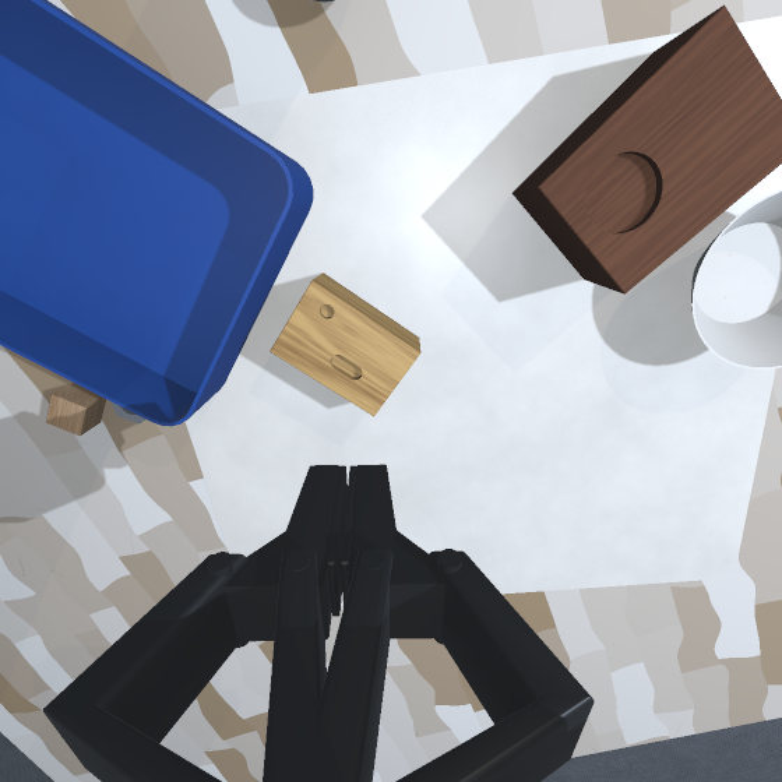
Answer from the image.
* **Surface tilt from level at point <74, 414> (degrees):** 1°
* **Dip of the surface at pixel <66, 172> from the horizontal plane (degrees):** 0°
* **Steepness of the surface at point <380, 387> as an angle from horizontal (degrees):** 0°
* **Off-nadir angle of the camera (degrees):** 22°
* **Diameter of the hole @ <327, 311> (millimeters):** 8 mm
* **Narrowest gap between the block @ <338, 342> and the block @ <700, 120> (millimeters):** 90 mm
